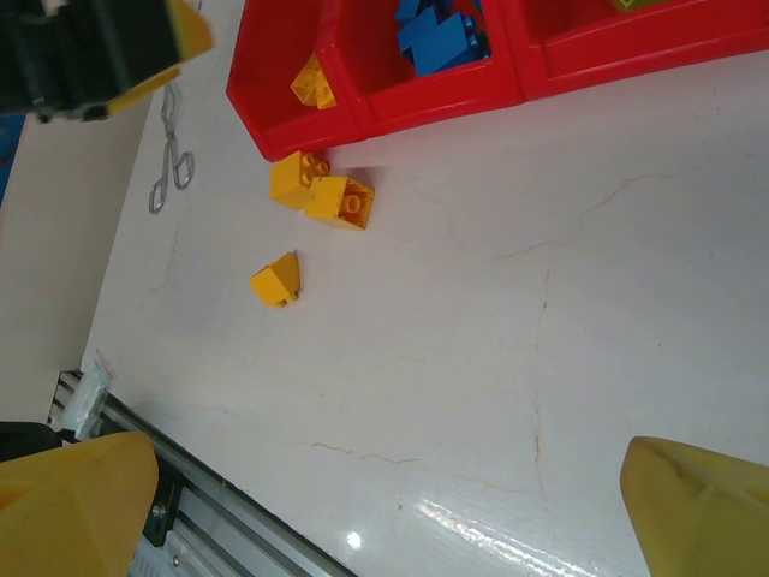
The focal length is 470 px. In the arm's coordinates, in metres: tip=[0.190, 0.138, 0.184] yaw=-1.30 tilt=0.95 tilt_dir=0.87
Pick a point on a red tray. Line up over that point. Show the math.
Red tray: pixel (554, 47)
Spot straight below the gripper: (615, 434)
Gap right in the image ≈ 0.006 m (as if seen from straight overhead; perspective puts the point's pixel left of the landing spot)
Gap up in the image ≈ 0.188 m
Image right, in the arm's axes = (cos(yaw), sin(yaw)) = (cos(-1.30), sin(-1.30)) = (0.267, -0.964)
Image up, in the arm's axes = (-sin(yaw), cos(yaw)) = (0.964, 0.267)
Move = gap right × image right + gap up × image up = 0.006 × (0.267, -0.964) + 0.188 × (0.964, 0.267) = (0.183, 0.044) m
New position = tip + move = (0.190, 0.138) + (0.183, 0.044) = (0.373, 0.182) m
Length of the move = √(0.183² + 0.044²) = 0.188 m
Lined up to begin with (within 0.02 m)? 0.188 ≥ 0.02, so no
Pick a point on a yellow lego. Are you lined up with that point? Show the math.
Yellow lego: pixel (340, 203)
Spot straight below the gripper: (615, 434)
Gap right in the image ≈ -0.159 m
Gap up in the image ≈ 0.157 m
Image right, in the arm's axes = (cos(yaw), sin(yaw)) = (cos(-1.30), sin(-1.30)) = (0.267, -0.964)
Image up, in the arm's axes = (-sin(yaw), cos(yaw)) = (0.964, 0.267)
Move = gap right × image right + gap up × image up = -0.159 × (0.267, -0.964) + 0.157 × (0.964, 0.267) = (0.109, 0.195) m
New position = tip + move = (0.190, 0.138) + (0.109, 0.195) = (0.299, 0.333) m
Length of the move = √(0.109² + 0.195²) = 0.223 m
Lined up (within 0.02 m)? 0.223 ≥ 0.02, so no
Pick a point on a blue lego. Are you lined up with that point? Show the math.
Blue lego: pixel (452, 45)
Spot straight below the gripper: (615, 434)
Gap right in the image ≈ -0.058 m
Gap up in the image ≈ 0.234 m
Image right, in the arm's axes = (cos(yaw), sin(yaw)) = (cos(-1.30), sin(-1.30)) = (0.267, -0.964)
Image up, in the arm's axes = (-sin(yaw), cos(yaw)) = (0.964, 0.267)
Move = gap right × image right + gap up × image up = -0.058 × (0.267, -0.964) + 0.234 × (0.964, 0.267) = (0.210, 0.118) m
New position = tip + move = (0.190, 0.138) + (0.210, 0.118) = (0.400, 0.256) m
Length of the move = √(0.210² + 0.118²) = 0.241 m
Lined up (within 0.02 m)? 0.241 ≥ 0.02, so no
